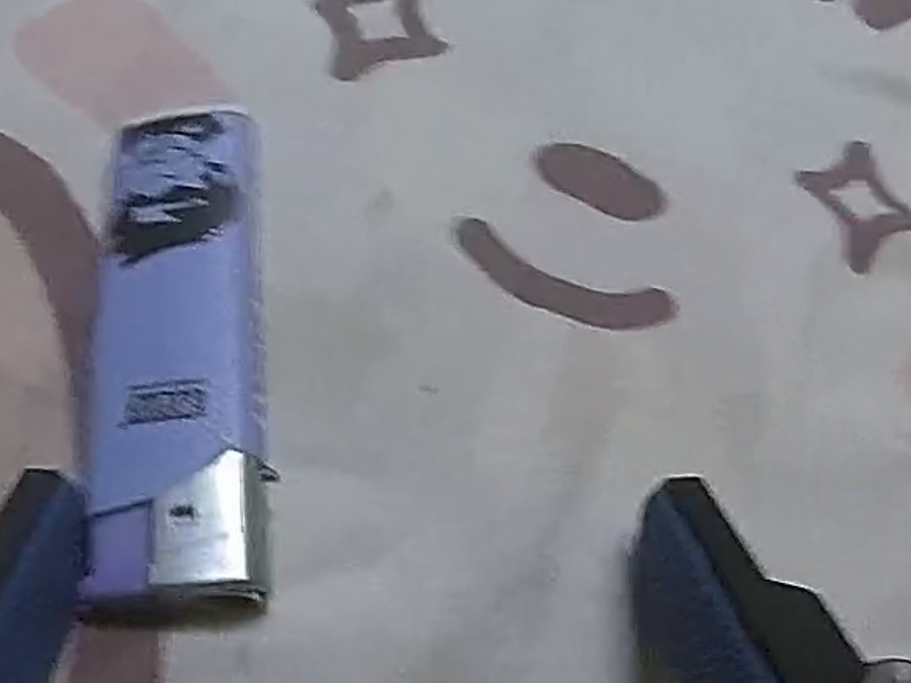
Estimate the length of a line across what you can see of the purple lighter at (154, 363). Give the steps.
True size: about 2.3 cm
Edges: (90, 363), (264, 363)
Apparent size = 264 - 90 = 174 px
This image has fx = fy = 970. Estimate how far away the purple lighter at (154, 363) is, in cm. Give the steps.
Depth = focal length * true size / apparent size = 970 * 2.3 / 174 = 12.8 cm
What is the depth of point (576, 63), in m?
0.184
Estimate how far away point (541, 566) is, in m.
0.119
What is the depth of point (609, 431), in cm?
13.4
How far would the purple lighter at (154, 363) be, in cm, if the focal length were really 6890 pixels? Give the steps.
Depth = focal length * true size / apparent size = 6890 * 2.3 / 174 = 91.1 cm
